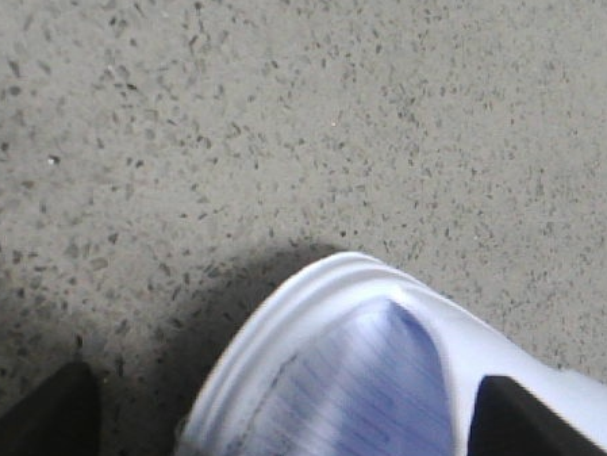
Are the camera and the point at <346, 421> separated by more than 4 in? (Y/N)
Y
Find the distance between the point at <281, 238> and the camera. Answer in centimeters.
approximately 16.6 cm
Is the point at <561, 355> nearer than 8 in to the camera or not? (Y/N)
N
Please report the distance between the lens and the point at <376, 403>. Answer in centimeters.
approximately 14.9 cm
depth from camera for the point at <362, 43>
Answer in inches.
approximately 7.6 in
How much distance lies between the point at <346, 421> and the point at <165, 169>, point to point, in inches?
approximately 2.6 in
